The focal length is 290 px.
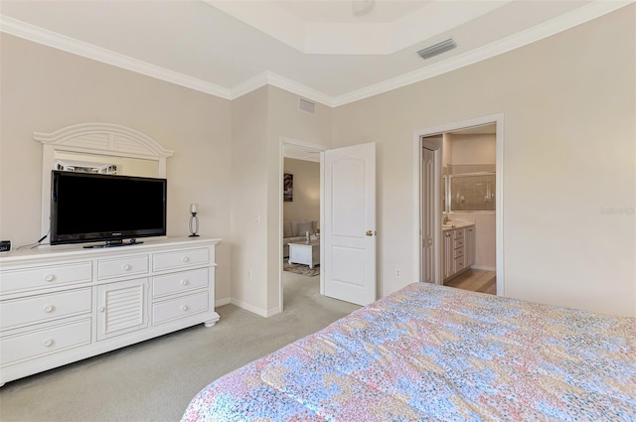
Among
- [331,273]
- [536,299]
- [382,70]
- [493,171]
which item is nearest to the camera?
[536,299]

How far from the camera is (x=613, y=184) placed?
7.23ft

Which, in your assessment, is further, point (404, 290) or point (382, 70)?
point (382, 70)

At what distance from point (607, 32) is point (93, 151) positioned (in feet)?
14.7

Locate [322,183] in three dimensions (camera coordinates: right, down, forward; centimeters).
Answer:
(6, -40, 416)

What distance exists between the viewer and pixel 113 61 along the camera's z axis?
289cm

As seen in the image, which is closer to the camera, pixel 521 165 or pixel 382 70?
pixel 521 165

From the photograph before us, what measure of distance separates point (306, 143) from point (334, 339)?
292 cm

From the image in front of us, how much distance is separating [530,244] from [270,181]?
2658 millimetres

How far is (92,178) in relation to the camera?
256 centimetres

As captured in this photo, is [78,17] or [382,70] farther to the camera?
[382,70]

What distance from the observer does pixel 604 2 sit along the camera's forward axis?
2.20 m

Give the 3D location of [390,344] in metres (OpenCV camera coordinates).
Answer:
(0.31, 0.57, 1.23)

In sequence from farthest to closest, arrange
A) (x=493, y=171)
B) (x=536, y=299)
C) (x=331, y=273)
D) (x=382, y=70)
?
(x=493, y=171) → (x=331, y=273) → (x=382, y=70) → (x=536, y=299)

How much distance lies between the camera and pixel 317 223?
8.01m

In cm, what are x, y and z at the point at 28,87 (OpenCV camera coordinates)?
(-246, -105, 246)

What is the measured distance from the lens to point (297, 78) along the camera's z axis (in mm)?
3447

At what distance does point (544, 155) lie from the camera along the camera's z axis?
8.27 ft

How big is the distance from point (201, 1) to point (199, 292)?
259 centimetres

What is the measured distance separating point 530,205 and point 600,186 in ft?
1.55

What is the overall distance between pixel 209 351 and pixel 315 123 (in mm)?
2937

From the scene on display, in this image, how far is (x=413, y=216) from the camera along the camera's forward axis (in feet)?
11.1

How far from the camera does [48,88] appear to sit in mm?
2549
